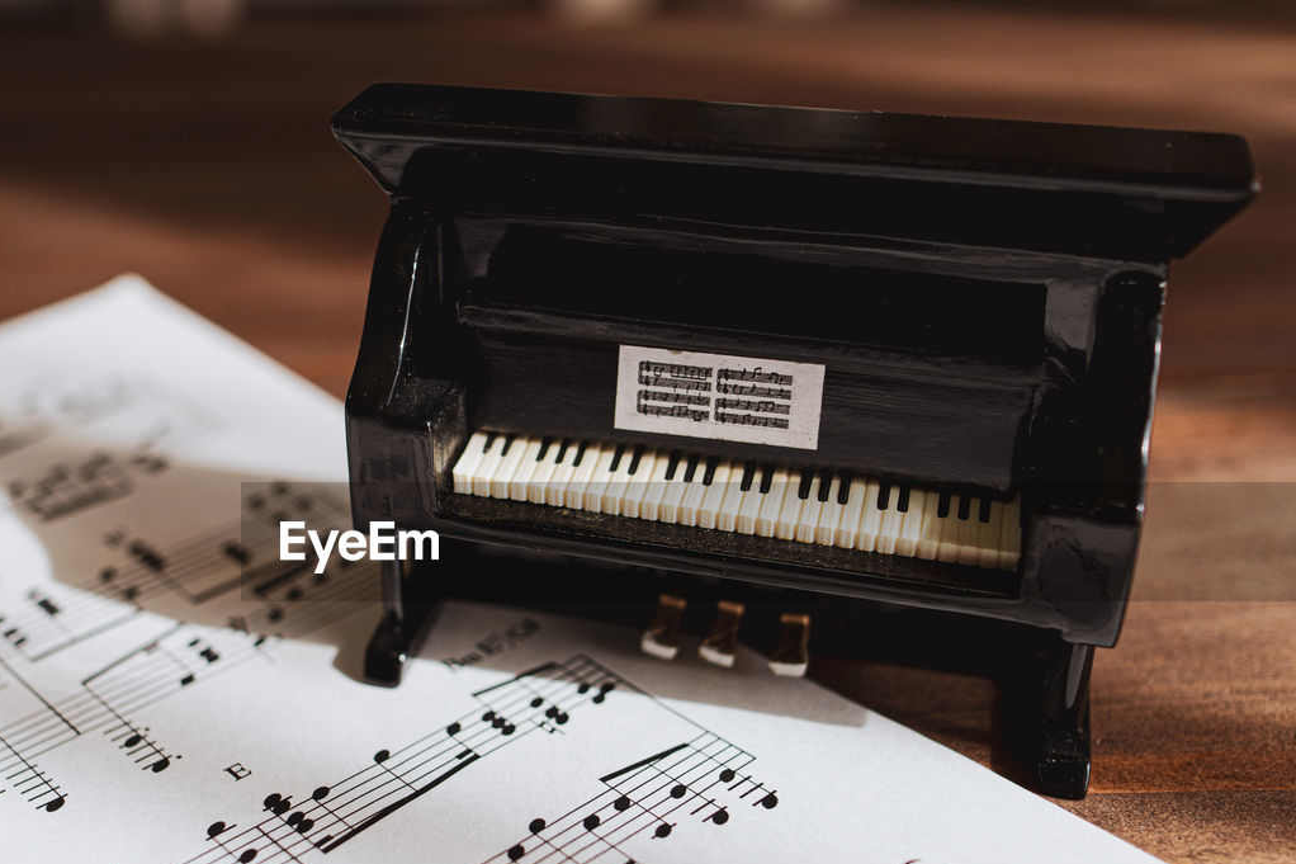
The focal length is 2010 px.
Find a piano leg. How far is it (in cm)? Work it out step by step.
Location: (1051, 717)
Opposite edges: (1050, 636), (1053, 794)
Size in pixels = sqrt((1053 - 1050)^2 + (794 - 636)^2) = 158 px
Physical size ≈ 1.4 cm
Distance = focal length * physical size / size in pixels = 2010 * 1.4 / 158 = 17.8 cm
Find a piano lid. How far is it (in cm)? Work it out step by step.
Location: (799, 168)
Opposite edges: (332, 128), (1254, 194)
Size in pixels = sqrt((1254 - 332)^2 + (194 - 128)^2) = 924 px
Physical size ≈ 7.8 cm
Distance = focal length * physical size / size in pixels = 2010 * 7.8 / 924 = 17.0 cm
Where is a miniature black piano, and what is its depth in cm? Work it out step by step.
Location: (774, 377)
Opposite edges: (364, 331), (1144, 423)
Size in pixels = sqrt((1144 - 364)^2 + (423 - 331)^2) = 785 px
Physical size ≈ 6.9 cm
Distance = focal length * physical size / size in pixels = 2010 * 6.9 / 785 = 17.7 cm
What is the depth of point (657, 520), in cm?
18.1
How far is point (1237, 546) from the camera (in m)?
0.206
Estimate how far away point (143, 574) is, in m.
0.210
